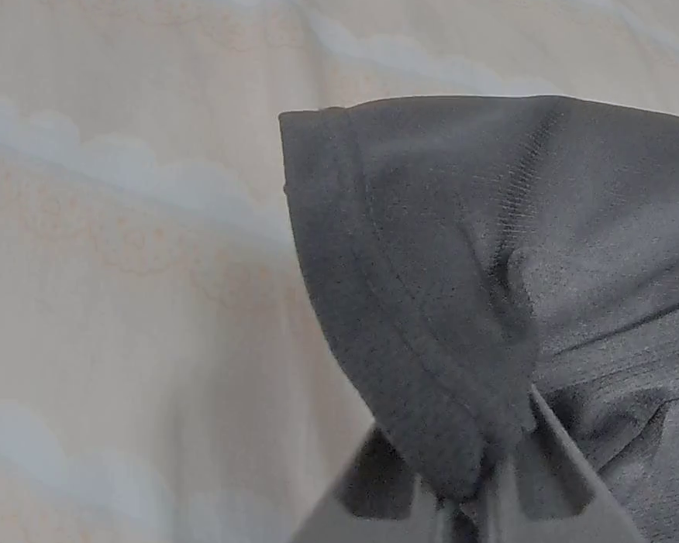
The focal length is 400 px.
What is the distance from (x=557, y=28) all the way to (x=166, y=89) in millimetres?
159

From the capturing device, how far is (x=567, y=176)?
123 millimetres

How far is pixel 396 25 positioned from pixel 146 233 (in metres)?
0.111

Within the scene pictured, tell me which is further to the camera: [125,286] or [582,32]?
[582,32]

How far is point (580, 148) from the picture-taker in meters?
0.122

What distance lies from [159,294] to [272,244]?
0.032 metres

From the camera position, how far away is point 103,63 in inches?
4.81

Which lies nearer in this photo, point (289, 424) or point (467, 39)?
point (289, 424)

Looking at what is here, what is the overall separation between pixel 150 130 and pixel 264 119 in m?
0.035

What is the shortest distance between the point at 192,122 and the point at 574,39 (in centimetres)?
15.7

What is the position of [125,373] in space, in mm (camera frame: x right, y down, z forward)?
(-53, 27, 102)

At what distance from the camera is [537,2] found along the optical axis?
13.8 centimetres

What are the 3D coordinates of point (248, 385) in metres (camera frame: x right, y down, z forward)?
(-0.022, 0.028, 0.102)

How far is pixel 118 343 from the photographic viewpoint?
10.3cm

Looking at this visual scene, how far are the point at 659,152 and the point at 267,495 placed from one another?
171mm

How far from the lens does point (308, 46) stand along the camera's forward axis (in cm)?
12.4

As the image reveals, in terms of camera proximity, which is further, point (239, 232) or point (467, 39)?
point (467, 39)

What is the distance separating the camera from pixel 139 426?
99 millimetres

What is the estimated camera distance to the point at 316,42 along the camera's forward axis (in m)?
0.126

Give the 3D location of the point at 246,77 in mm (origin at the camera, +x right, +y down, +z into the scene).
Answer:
(-33, -60, 122)

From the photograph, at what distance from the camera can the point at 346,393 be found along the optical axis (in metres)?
0.103
